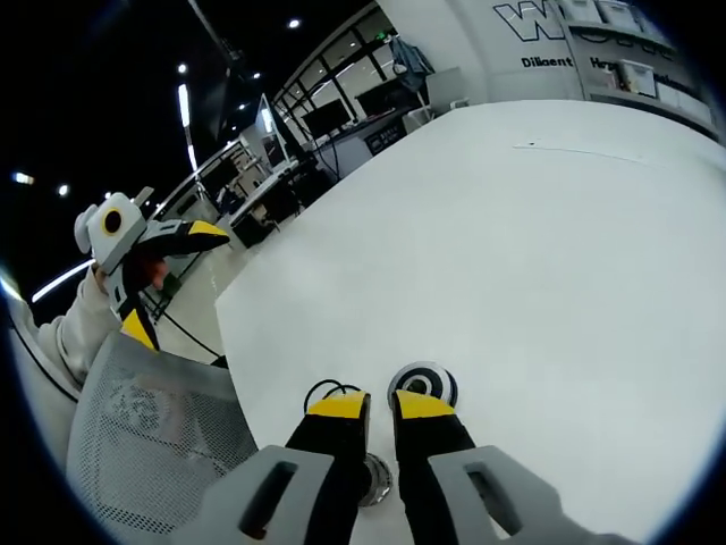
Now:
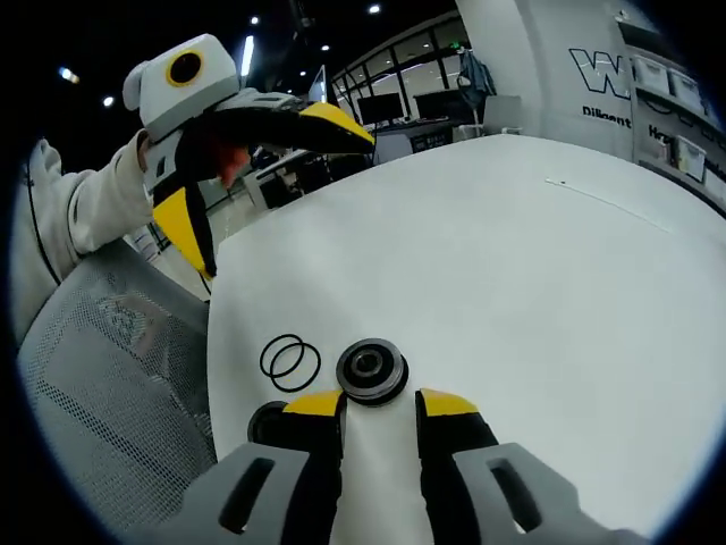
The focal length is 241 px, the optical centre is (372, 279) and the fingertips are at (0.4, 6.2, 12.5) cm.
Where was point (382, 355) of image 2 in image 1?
[429, 378]
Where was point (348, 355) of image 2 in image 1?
[396, 387]
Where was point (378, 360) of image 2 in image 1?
[426, 384]
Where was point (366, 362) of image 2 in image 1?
[416, 388]
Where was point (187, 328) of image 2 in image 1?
[216, 401]
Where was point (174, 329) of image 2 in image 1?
[201, 405]
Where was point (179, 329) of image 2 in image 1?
[207, 404]
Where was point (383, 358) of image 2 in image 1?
[431, 380]
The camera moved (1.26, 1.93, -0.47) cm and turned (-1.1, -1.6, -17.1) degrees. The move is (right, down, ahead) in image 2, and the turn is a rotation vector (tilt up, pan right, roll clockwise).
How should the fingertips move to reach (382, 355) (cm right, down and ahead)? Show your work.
Match in image 1: (429, 378)
Lens distortion: too large to triangulate
Estimated depth ≈ 13.8 cm
Right of the camera ≈ 0.6 cm
Down from the camera ≈ 4.6 cm
Offset = (right, down, depth) - fingertips = (0.6, 4.6, 13.8) - (0.4, 6.2, 12.5) = (0.2, -1.6, 1.3) cm
Between the fingers? maybe
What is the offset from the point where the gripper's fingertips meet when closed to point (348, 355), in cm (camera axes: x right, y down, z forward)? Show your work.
Match in image 1: (396, 387)
Lens distortion: too large to triangulate
Estimated depth ≈ 14.4 cm
Right of the camera ≈ -1.5 cm
Down from the camera ≈ 4.8 cm
Offset = (right, down, depth) - fingertips = (-1.5, 4.8, 14.4) - (0.4, 6.2, 12.5) = (-1.9, -1.4, 1.9) cm
Between the fingers? no
